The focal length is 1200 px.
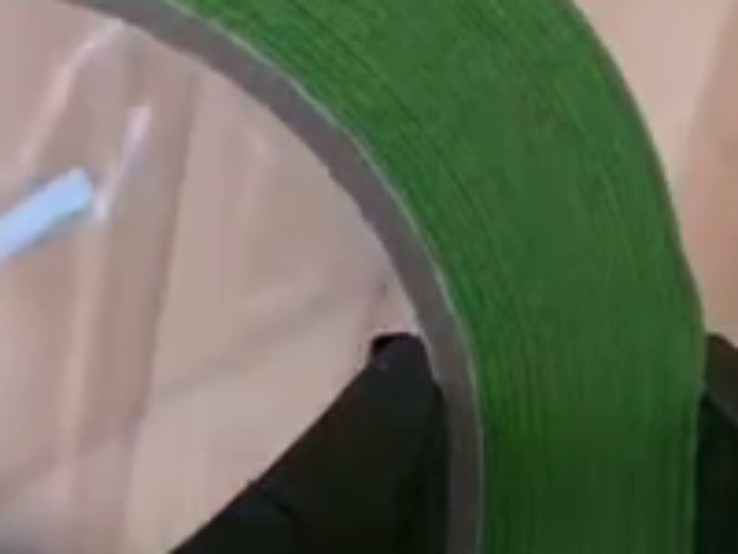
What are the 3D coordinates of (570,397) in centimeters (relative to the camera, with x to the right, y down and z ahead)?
(1.6, 0.9, 9.4)

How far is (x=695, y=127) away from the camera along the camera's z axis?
0.259m

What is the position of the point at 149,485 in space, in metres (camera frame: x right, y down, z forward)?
(-0.060, 0.058, 0.343)

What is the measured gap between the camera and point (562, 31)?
8.8 cm

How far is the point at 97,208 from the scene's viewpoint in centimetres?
30.7

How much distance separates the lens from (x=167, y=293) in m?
0.313

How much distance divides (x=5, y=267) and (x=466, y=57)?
255mm

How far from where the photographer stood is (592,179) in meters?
0.090

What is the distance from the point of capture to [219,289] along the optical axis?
0.309m

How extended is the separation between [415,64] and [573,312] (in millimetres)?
23

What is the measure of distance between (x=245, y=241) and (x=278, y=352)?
3.2 centimetres

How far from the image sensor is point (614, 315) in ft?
0.303

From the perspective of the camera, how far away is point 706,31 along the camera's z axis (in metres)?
0.249

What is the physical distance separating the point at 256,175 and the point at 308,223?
0.056 feet

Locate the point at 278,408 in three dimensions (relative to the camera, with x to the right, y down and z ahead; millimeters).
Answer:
(-23, 34, 321)

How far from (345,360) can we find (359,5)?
223 mm

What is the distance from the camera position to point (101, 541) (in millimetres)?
357
